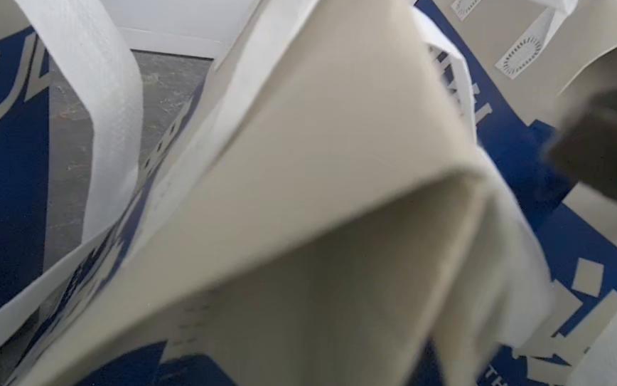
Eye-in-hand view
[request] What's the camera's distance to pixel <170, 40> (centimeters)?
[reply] About 59.3 cm.
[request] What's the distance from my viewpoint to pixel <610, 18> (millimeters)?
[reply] About 273 mm.
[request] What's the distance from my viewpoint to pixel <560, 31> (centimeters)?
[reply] About 29.7 cm.
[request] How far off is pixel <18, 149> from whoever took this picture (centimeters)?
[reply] About 19.5 cm.
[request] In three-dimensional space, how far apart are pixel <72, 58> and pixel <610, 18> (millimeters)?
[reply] About 286 mm.
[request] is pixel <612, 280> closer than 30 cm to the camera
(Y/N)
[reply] Y.
